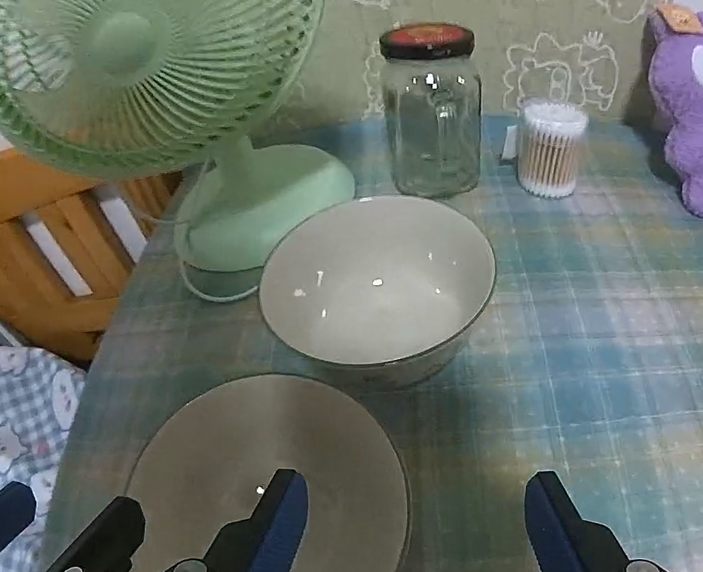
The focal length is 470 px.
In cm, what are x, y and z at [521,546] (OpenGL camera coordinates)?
(8.2, -12.8, -19.3)

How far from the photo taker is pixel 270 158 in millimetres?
450

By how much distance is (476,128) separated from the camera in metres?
0.350

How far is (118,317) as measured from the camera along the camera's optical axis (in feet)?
1.202

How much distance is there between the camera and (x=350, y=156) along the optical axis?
0.461 metres

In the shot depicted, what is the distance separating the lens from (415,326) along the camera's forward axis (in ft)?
0.937

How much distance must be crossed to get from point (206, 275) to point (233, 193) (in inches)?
3.03

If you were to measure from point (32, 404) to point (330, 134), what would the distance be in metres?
0.632

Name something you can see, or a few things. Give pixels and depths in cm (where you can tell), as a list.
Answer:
- plate [349, 524]
- big bowl [377, 291]: 28.9 cm
- table [643, 450]: 21.2 cm

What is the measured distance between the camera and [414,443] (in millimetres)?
246

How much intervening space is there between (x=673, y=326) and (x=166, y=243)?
43.5 centimetres

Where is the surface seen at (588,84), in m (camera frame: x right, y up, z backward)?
(0.242, 0.227, -0.421)

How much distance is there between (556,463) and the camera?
0.723ft

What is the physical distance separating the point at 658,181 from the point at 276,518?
1.504 feet

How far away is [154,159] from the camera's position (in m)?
0.279

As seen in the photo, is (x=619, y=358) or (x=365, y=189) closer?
(x=619, y=358)

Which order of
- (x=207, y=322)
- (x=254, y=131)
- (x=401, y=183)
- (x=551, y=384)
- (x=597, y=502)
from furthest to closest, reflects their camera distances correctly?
(x=254, y=131), (x=401, y=183), (x=207, y=322), (x=551, y=384), (x=597, y=502)
